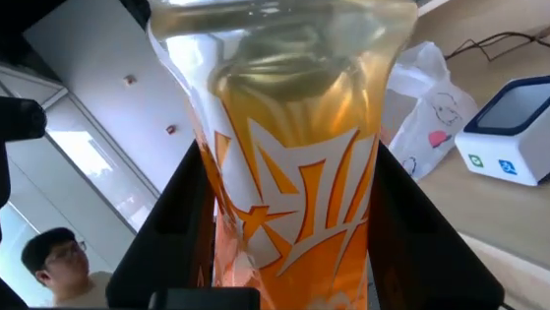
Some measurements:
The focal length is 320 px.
Prompt: Is the spot at pixel (98, 77) or is the spot at pixel (514, 51) the farther one from the camera?
Response: the spot at pixel (98, 77)

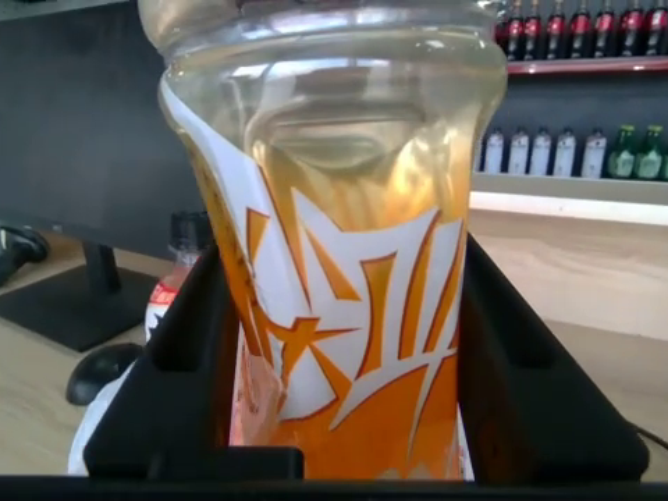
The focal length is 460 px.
Prompt: Is the spot at pixel (103, 279) or is the spot at pixel (621, 28) the farther one from the camera?
Response: the spot at pixel (621, 28)

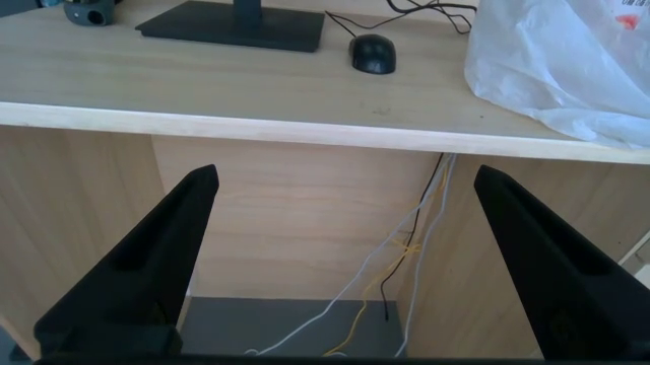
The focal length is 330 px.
Prompt: Is the spot at pixel (120, 276) or is the spot at pixel (403, 230) the farther one from the camera?
Response: the spot at pixel (403, 230)

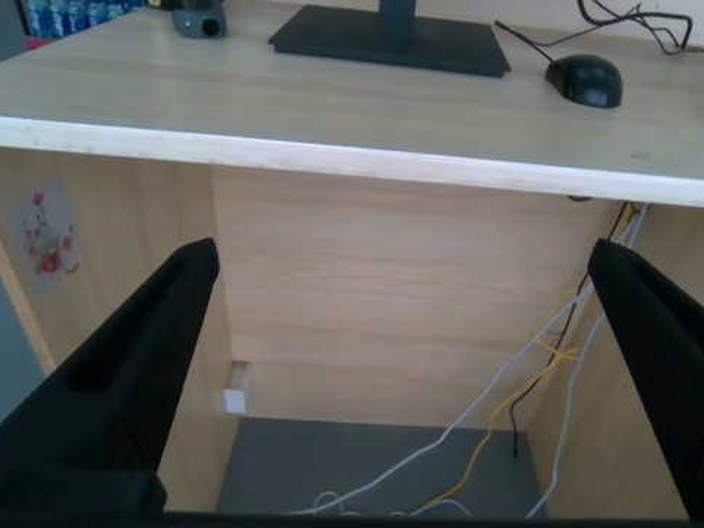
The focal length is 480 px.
Prompt: Is the spot at pixel (272, 151) or is the spot at pixel (128, 254) the farther one from the camera?
Response: the spot at pixel (128, 254)

